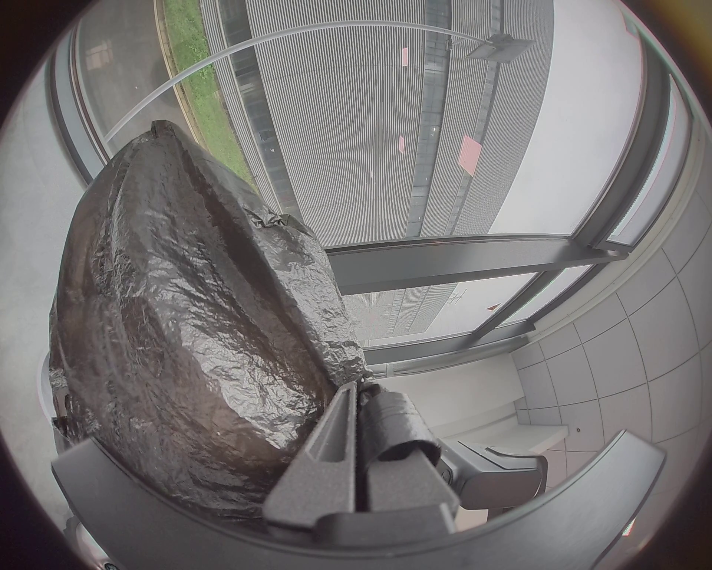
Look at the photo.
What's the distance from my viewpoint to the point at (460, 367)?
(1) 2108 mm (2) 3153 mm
1
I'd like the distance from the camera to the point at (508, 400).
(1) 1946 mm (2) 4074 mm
1
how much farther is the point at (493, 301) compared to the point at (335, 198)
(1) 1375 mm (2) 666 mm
2
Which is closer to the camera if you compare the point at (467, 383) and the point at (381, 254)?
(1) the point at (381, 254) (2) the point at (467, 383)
1
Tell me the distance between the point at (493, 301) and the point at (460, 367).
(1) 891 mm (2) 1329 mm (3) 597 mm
2
